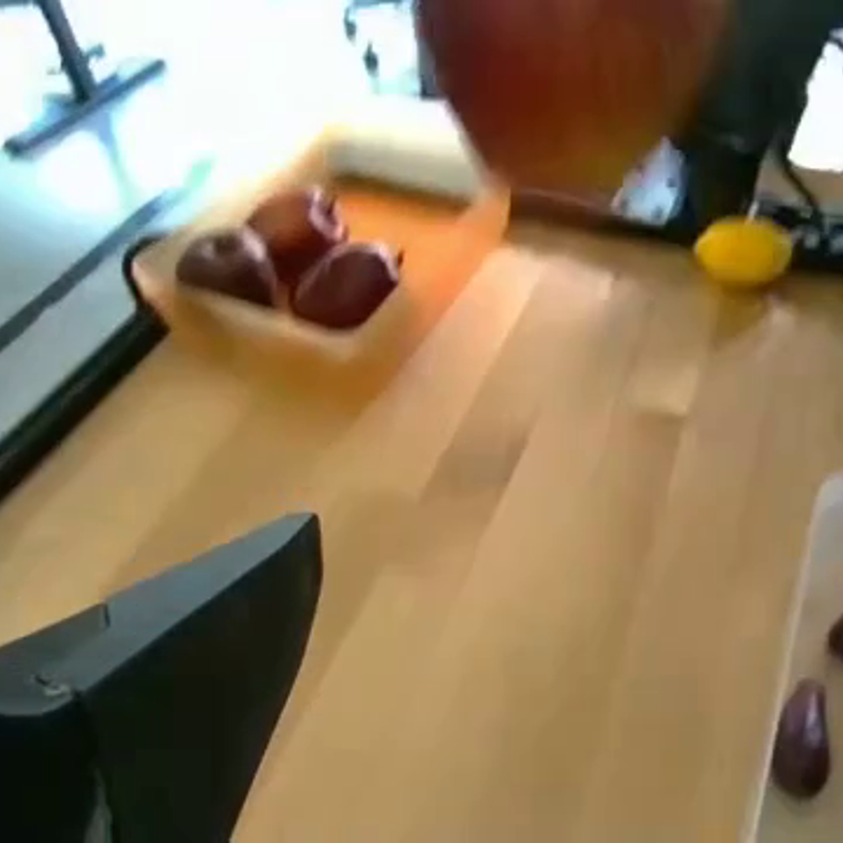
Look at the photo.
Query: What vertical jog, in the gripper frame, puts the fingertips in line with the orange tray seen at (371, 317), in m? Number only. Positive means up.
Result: -0.039
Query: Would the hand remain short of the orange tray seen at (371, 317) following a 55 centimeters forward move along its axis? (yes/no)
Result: no
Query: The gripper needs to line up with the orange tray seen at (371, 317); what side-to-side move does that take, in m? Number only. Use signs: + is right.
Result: -0.102
